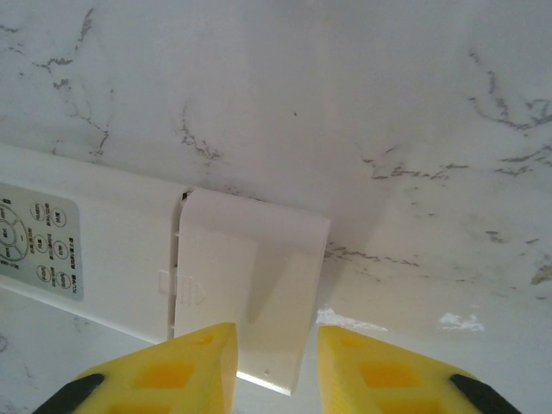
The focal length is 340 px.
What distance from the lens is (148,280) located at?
0.335 ft

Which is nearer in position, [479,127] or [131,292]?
[479,127]

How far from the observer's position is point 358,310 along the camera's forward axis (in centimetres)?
10.1

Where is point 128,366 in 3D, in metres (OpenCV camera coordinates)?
(-0.029, 0.031, 0.066)

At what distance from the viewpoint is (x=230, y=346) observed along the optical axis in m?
0.08

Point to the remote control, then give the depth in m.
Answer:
(103, 233), 0.101 m

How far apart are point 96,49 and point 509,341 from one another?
14.8 cm

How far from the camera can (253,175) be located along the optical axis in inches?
3.96

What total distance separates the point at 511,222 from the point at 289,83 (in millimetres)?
66

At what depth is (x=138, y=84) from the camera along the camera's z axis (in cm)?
10.4

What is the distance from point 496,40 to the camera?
0.07 metres

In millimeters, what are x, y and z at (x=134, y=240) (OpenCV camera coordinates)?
(-41, 9, 99)

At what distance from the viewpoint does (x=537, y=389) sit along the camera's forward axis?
91 millimetres

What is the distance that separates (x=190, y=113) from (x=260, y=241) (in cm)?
4.5

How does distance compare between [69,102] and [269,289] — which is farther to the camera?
[69,102]

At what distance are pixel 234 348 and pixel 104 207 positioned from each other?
55 millimetres

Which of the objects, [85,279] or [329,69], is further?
[85,279]

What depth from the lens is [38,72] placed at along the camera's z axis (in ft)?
0.38
